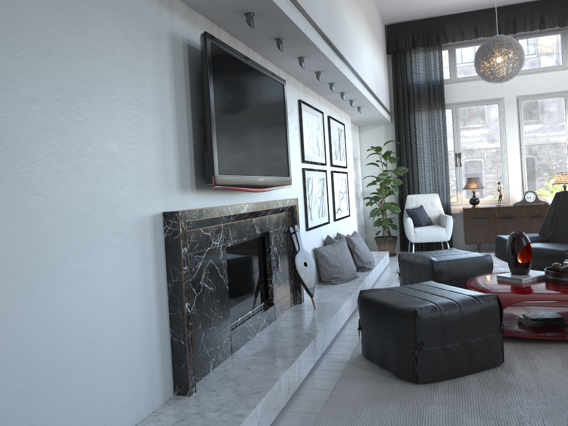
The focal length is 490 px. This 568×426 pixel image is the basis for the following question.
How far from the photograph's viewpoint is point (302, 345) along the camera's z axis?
2.61 meters

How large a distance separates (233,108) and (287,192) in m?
1.24

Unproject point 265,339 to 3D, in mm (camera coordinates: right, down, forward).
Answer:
(-101, 818, 2756)

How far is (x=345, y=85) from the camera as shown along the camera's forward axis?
4405 millimetres

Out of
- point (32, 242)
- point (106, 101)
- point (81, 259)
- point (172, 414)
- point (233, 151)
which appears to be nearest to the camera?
point (32, 242)

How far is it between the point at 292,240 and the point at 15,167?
231cm

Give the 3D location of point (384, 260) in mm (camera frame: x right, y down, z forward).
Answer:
(1151, 778, 5652)

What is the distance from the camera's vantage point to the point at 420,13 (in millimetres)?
6740

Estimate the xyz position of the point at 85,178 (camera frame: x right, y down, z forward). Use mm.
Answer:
(-655, -49, 1620)

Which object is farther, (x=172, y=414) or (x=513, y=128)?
(x=513, y=128)

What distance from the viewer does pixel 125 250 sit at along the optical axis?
180 centimetres

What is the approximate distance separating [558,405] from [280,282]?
1725 millimetres

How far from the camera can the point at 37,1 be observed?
1469mm

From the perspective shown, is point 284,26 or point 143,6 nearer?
point 143,6

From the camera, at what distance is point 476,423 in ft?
6.45

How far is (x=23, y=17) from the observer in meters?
1.42

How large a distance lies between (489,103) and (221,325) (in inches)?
226

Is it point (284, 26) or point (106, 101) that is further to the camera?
point (284, 26)

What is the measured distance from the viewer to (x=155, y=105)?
2037mm

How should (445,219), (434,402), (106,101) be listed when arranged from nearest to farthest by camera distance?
1. (106,101)
2. (434,402)
3. (445,219)

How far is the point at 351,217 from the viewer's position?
19.5ft

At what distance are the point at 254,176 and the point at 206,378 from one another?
3.49 feet

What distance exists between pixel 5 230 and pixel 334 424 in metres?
1.46
